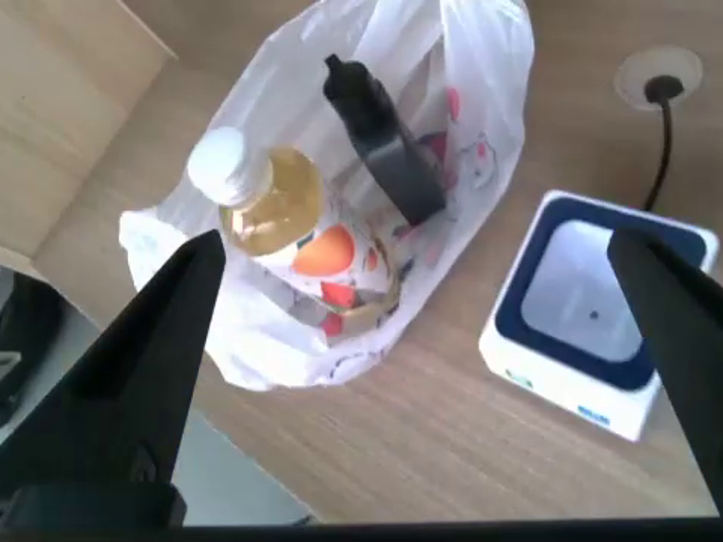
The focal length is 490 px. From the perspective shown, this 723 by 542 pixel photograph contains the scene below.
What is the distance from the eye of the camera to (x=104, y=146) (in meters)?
0.64

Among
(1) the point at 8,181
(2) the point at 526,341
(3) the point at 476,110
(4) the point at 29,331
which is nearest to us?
(2) the point at 526,341

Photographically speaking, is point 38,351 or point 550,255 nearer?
point 550,255

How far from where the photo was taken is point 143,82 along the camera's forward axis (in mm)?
635

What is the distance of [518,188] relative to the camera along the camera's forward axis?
0.38 metres

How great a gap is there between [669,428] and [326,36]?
36.4 centimetres

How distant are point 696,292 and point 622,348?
0.18 meters

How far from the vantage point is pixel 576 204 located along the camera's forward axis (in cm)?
29.3

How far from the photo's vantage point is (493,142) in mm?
338

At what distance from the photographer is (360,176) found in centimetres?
43.7

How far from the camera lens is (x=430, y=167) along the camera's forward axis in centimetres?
35.9

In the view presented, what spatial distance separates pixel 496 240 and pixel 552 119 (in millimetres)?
115

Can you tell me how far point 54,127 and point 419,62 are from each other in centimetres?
44.9

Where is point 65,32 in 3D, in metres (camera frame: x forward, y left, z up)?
(0.555, 0.333, 0.269)

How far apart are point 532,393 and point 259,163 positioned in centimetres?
21.8

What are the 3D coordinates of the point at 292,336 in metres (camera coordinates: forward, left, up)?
(0.292, 0.040, -0.039)

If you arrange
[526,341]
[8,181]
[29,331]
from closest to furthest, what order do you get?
[526,341] → [8,181] → [29,331]

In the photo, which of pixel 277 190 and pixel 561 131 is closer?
pixel 277 190

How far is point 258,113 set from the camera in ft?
1.31

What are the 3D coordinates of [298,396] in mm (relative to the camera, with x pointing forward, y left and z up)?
(384, 48, -98)

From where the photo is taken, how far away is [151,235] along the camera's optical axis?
0.31m

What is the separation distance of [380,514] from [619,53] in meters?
0.40

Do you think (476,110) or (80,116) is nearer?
(476,110)
